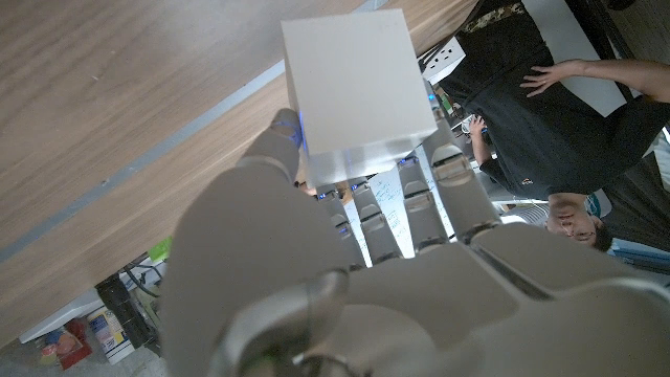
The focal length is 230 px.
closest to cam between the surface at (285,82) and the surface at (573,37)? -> surface at (285,82)
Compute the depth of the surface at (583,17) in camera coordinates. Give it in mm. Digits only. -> 1034
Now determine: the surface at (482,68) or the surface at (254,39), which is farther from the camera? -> surface at (482,68)
